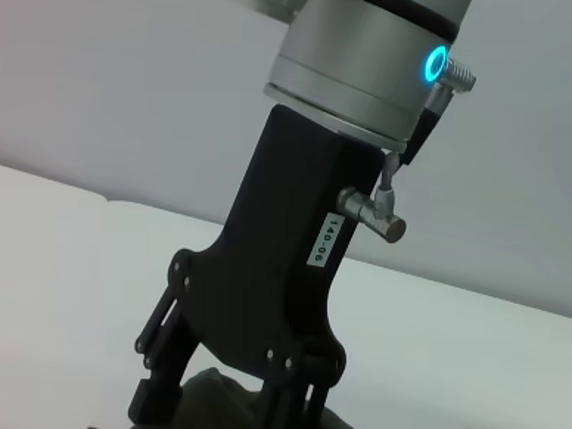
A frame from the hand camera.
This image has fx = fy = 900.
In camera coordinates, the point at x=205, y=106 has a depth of 85.1 cm.
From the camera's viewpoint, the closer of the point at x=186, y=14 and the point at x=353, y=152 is the point at x=353, y=152.
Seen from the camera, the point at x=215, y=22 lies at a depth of 82.8 cm.
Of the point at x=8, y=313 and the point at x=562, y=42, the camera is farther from the point at x=562, y=42.
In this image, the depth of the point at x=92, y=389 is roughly 50.9 cm.
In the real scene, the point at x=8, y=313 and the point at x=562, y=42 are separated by 48.9 cm, point to point.
